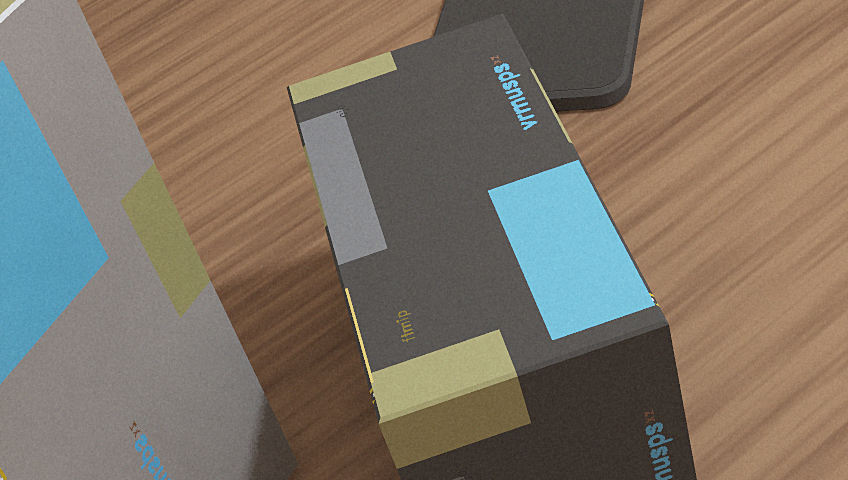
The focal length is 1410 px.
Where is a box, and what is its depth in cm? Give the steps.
Pixel: (487, 272)
Edges: (349, 314), (623, 239)
Size in pixels = √((623 − 349)² + (314 − 239)²) = 284 px
True size ≈ 6.2 cm
Depth = focal length × true size ÷ size in pixels = 1410 × 6.2 ÷ 284 = 30.8 cm
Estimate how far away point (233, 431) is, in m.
0.347
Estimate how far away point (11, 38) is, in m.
0.265
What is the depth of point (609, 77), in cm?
45.3
